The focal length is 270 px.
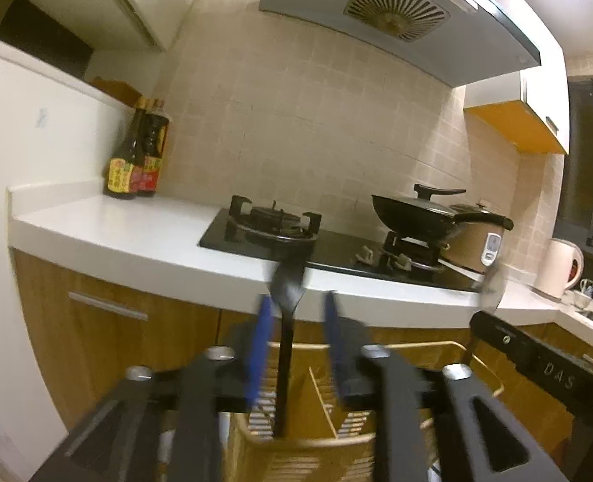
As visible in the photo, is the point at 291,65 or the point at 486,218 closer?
the point at 486,218

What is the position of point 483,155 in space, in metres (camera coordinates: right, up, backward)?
(0.923, 0.419, -1.044)

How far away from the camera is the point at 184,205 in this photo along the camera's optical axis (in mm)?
721

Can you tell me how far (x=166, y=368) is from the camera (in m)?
0.366

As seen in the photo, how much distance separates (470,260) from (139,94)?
131.1 centimetres

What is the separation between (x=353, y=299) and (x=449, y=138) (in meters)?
1.009

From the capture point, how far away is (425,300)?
16.69 inches

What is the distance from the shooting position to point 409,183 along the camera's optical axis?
3.303ft

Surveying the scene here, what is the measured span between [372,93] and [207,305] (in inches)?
37.17

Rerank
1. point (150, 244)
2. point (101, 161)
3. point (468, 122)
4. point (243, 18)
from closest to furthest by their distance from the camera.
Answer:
1. point (150, 244)
2. point (101, 161)
3. point (243, 18)
4. point (468, 122)

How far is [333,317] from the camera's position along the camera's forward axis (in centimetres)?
10.4

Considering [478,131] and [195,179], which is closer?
[195,179]

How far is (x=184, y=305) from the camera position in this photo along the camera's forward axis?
0.341 m

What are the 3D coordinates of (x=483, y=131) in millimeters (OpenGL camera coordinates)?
(928, 539, -1016)

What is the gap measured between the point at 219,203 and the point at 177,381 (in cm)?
87.2

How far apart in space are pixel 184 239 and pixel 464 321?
1.803ft

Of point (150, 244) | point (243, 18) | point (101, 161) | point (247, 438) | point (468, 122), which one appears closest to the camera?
point (247, 438)

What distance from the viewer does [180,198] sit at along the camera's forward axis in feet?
2.821

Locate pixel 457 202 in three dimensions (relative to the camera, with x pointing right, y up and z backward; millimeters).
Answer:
(733, 173, -1065)

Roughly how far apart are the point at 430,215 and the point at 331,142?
459 millimetres

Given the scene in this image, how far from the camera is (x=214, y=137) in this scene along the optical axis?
0.834m

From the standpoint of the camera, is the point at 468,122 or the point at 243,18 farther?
the point at 468,122

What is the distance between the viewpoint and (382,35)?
0.766m
